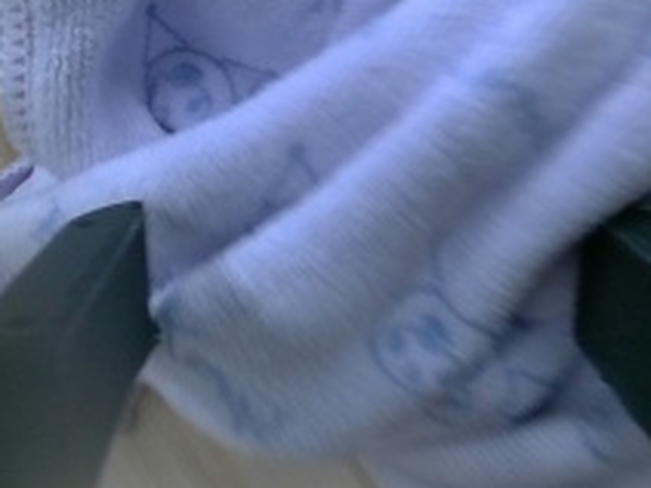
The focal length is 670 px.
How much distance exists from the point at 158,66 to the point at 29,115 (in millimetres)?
30

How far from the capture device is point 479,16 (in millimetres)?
82

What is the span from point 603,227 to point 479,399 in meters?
0.029

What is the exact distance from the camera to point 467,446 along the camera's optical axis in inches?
4.38

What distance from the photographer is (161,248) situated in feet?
0.329

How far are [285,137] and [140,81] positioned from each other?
0.048 meters

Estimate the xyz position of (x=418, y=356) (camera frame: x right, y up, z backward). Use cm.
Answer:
(1.3, -1.5, -9.4)

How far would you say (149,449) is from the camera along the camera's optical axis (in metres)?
0.152

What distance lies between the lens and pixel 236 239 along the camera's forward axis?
9.6cm

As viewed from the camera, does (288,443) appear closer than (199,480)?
Yes

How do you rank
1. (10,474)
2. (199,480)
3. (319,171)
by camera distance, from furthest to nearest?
(199,480), (319,171), (10,474)

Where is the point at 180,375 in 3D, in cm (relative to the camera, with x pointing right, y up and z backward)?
(-2.2, -2.0, -10.4)

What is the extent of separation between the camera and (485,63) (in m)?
0.080

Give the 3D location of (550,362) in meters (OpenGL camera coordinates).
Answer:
(0.031, -0.016, -0.096)

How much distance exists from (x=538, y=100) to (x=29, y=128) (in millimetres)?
84

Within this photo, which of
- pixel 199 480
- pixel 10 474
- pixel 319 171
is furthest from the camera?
pixel 199 480

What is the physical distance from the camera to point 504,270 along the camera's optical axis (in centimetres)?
8.7

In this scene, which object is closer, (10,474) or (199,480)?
(10,474)

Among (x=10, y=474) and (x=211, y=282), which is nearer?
(x=10, y=474)

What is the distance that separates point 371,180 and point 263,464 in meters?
0.084

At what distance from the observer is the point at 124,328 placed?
87mm

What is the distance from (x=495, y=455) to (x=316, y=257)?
0.045 metres

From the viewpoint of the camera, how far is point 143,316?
95 mm
